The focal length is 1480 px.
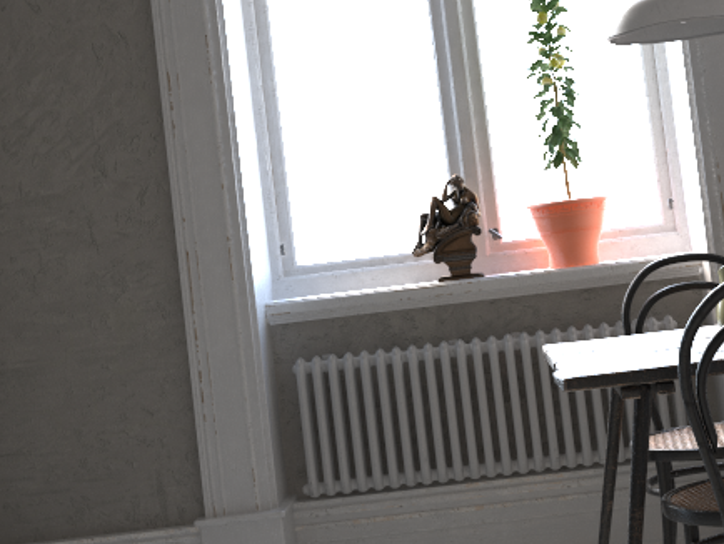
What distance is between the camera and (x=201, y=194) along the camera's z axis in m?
4.41

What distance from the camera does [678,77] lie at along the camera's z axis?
14.6 feet

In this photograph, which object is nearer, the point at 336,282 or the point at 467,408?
the point at 467,408

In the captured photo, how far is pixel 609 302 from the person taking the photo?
4.56m

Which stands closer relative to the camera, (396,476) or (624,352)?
(624,352)

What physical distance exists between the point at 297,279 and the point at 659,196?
120cm

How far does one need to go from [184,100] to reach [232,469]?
1.10 m

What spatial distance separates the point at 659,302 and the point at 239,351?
50.9 inches

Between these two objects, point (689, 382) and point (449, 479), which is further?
point (449, 479)

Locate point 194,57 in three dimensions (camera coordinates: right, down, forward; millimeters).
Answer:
(-499, -639, 4403)

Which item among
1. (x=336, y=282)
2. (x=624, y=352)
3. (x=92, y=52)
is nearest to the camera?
(x=624, y=352)

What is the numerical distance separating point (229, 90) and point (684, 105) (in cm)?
137

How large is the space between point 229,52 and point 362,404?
1157mm

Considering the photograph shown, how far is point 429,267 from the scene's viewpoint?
4.75 m

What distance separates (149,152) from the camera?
14.6 feet

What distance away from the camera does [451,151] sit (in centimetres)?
476

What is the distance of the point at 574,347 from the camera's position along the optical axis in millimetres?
3717

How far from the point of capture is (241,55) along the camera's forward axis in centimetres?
465

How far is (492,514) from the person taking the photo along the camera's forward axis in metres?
4.58

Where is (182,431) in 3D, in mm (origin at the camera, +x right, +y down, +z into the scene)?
(-527, 466, 4461)

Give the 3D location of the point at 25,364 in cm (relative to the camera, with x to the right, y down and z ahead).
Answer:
(-99, 27, 450)

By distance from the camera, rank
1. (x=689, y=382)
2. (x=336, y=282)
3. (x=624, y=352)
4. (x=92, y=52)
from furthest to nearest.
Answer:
(x=336, y=282), (x=92, y=52), (x=624, y=352), (x=689, y=382)

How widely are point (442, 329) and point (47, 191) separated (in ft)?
4.16
